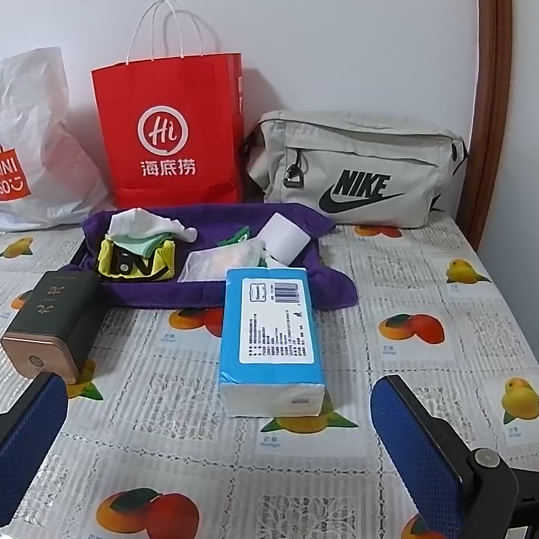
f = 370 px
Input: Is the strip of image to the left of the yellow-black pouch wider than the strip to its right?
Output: No
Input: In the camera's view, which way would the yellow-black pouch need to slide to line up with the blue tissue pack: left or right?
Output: Right
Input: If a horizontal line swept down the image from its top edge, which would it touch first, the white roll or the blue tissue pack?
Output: The white roll
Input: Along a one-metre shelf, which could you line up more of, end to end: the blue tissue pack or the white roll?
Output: The white roll
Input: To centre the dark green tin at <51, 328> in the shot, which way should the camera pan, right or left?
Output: Left
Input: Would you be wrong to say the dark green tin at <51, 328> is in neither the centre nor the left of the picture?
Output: Yes
